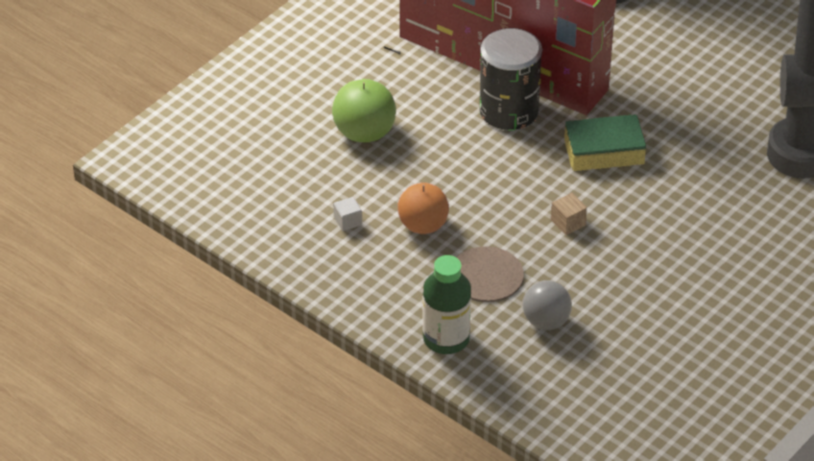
The depth of the ball at pixel [547, 304] is 293cm.
The bottle at pixel [446, 307] sits 289cm from the camera.
From the lens, the cube at pixel [568, 213] is about 306cm away.
The distance from the camera to the block at pixel [347, 213] is 307cm.
From the bottle at pixel [446, 307] to the ball at pixel [547, 304] it is 12cm.
The camera is separated from pixel [436, 319] by 291cm.
The depth of pixel [498, 299] is 300cm.
